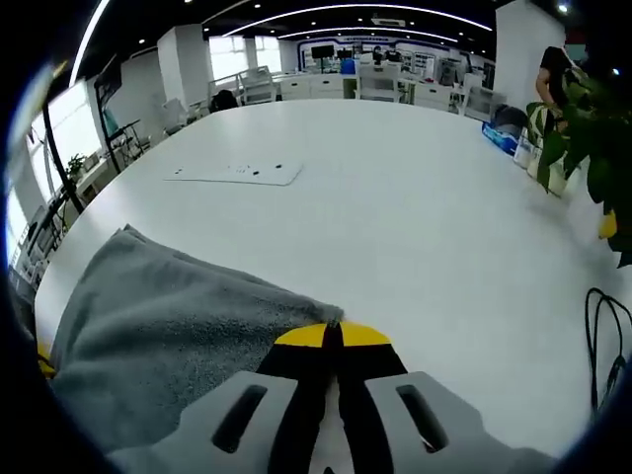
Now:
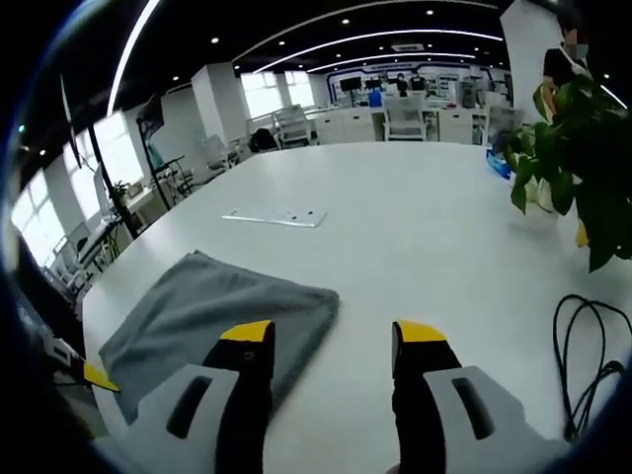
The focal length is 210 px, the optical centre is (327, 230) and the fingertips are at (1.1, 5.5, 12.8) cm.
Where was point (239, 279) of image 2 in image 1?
[169, 274]
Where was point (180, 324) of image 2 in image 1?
[103, 343]
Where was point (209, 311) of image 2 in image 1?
[129, 327]
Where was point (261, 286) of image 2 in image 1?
[199, 287]
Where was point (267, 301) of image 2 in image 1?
[201, 316]
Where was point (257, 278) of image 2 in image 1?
[198, 270]
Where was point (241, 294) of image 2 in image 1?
[170, 301]
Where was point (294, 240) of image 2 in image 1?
[257, 201]
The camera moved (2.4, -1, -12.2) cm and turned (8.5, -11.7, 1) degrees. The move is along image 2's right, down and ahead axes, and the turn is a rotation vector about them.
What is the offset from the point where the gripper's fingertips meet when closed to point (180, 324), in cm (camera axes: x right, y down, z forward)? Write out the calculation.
Match in image 1: (103, 343)
Lens distortion: too large to triangulate
Estimated depth ≈ 22.9 cm
Right of the camera ≈ -21.7 cm
Down from the camera ≈ 13.8 cm
From the fingertips = (right, down, depth) − fingertips = (-21.7, 13.8, 22.9) − (1.1, 5.5, 12.8) = (-22.8, 8.3, 10.1) cm
Would the fingertips close on that exact spot? no
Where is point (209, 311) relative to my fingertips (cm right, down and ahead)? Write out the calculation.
Match in image 1: (129, 327)
Lens distortion: too large to triangulate
Estimated depth ≈ 23.7 cm
Right of the camera ≈ -16.0 cm
Down from the camera ≈ 11.0 cm
From the fingertips = (right, down, depth) − fingertips = (-16.0, 11.0, 23.7) − (1.1, 5.5, 12.8) = (-17.1, 5.5, 10.9) cm
Would the fingertips close on that exact spot? no
